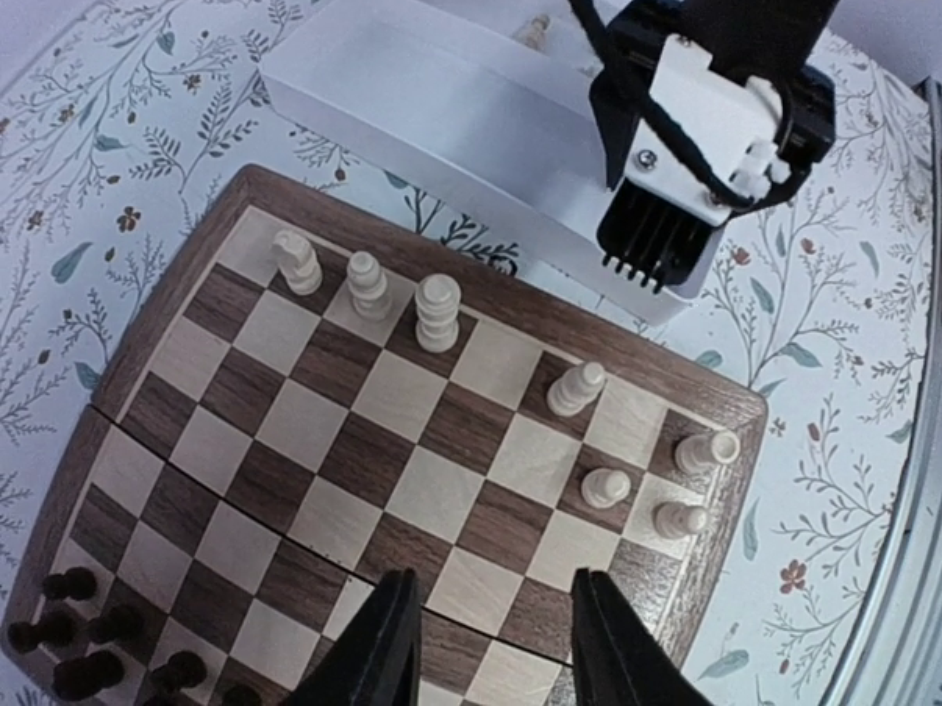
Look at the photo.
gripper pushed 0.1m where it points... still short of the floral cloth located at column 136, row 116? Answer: yes
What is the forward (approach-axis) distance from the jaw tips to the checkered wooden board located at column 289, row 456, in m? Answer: about 0.094m
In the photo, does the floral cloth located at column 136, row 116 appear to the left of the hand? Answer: yes
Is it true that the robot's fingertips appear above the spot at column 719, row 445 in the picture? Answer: no
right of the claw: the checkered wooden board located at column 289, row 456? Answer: no
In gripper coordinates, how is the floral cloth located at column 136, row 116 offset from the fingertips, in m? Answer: left: 0.237m, up: 0.091m, forward: 0.246m
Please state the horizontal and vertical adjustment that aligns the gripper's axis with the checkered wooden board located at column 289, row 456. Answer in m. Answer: left: 0.084m, down: 0.047m
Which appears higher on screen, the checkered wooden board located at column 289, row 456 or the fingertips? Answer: the checkered wooden board located at column 289, row 456
